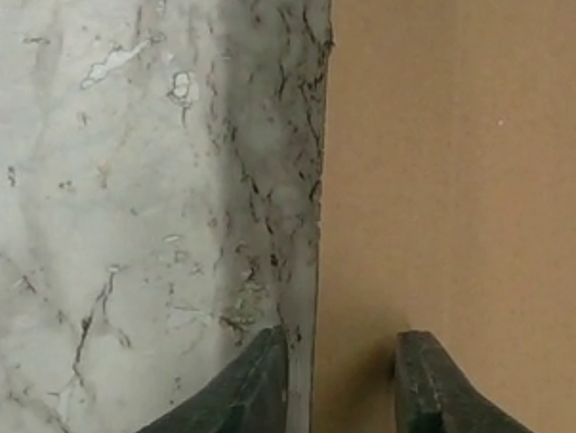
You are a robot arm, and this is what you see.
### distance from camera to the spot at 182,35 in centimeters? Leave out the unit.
19.6

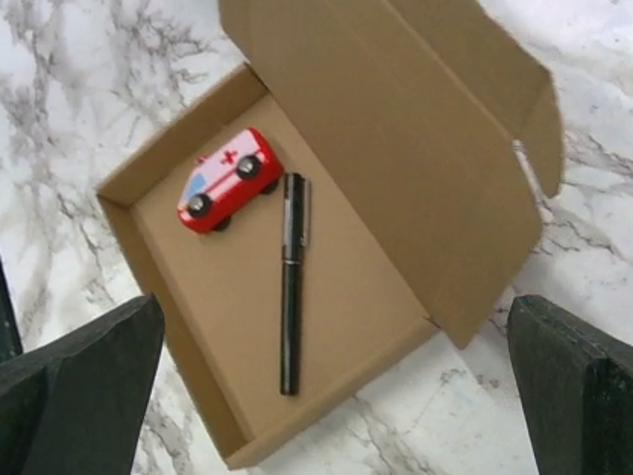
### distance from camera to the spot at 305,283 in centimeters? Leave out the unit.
35.8

